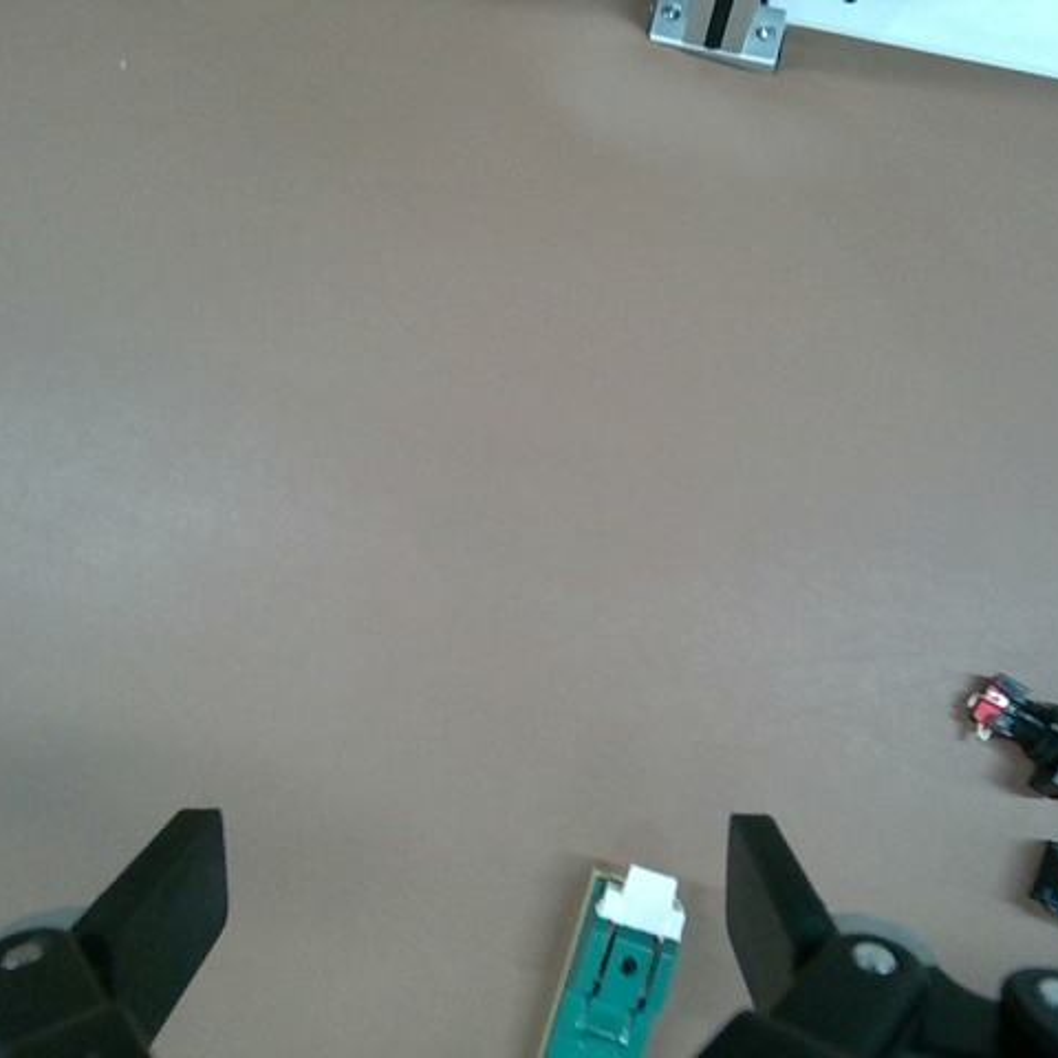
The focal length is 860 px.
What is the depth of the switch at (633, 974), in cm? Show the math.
Real size ≈ 4.7 cm
Edges: (571, 956), (668, 984)
Size in the image = sqrt((668 - 571)^2 + (984 - 956)^2) = 101 px
Distance from the camera = focal length * real size / size in the image = 860 * 4.7 / 101 = 40.0 cm
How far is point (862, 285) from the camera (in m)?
0.500
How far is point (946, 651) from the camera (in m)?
0.461
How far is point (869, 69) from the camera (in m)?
0.525
